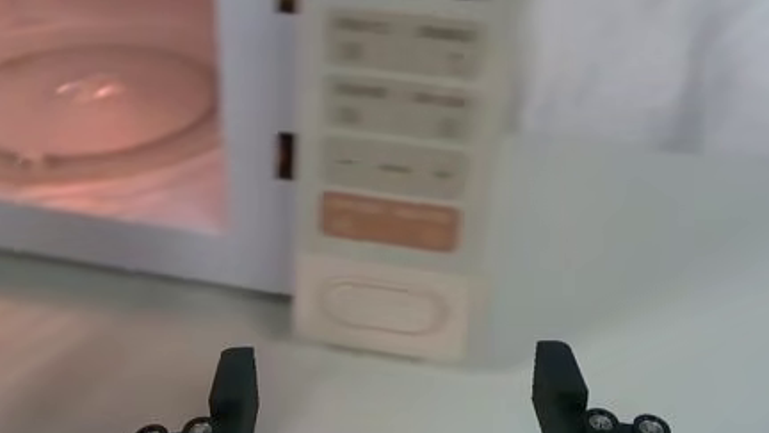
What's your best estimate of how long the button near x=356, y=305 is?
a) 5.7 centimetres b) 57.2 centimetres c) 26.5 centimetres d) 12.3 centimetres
a

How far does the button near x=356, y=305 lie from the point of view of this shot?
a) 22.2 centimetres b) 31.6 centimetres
b

